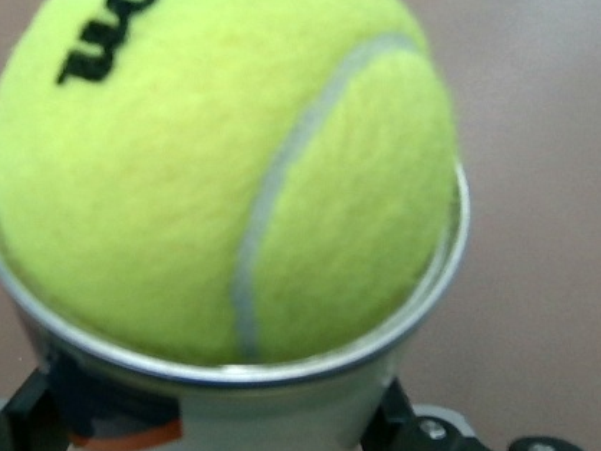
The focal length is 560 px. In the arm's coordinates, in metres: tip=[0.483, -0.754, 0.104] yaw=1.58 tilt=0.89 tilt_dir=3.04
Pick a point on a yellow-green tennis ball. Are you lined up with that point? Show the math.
Yellow-green tennis ball: pixel (220, 154)
Going straight down, the gripper lands at: (220, 386)
Error right in the picture ≈ -0.007 m
Error up in the picture ≈ -0.028 m (as if seen from straight overhead; perspective puts the point's pixel above the landing spot)
Picture right, in the arm's axes = (cos(yaw), sin(yaw)) = (cos(1.58), sin(1.58)) = (-0.009, 1.000)
Picture up, in the arm's axes = (-sin(yaw), cos(yaw)) = (-1.000, -0.009)
Move = error right * picture right + error up * picture up = -0.007 * (-0.009, 1.000) + (-0.028) * (-1.000, -0.009) = (0.028, -0.007) m
Goal = tip + move = (0.483, -0.754) + (0.028, -0.007) = (0.511, -0.761) m
Length of the move = sqrt(0.028^2 + (-0.007)^2) = 0.029 m
Lined up (within 0.02 m)? 0.029 >= 0.02, so no
